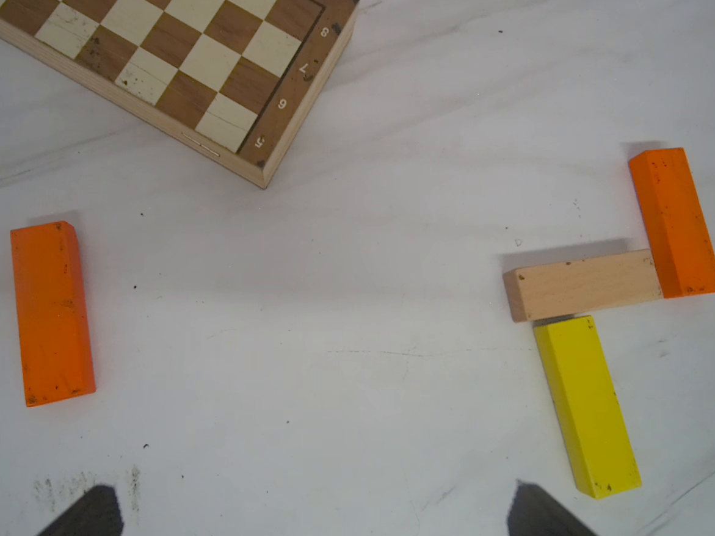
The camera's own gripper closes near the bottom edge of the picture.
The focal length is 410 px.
Input: You're trying to reach the beige plank seen at x=580, y=286. Move left or right?
Output: right
Input: Distance from the end of the fingers to the orange block seen at x=47, y=263, please. Give it in m. A rough figure will do.
Output: 0.20
Input: In this picture, the yellow plank seen at x=601, y=453 is left of the gripper or right?
Output: right
Input: How much more must the gripper move forward for its fingers to be level with the yellow plank seen at x=601, y=453? Give it in m. A rough figure will do.
Output: 0.10
Input: tcp to the beige plank seen at x=580, y=286 along the approach axis, how far
Give it in m. A rough figure will do.
Output: 0.15
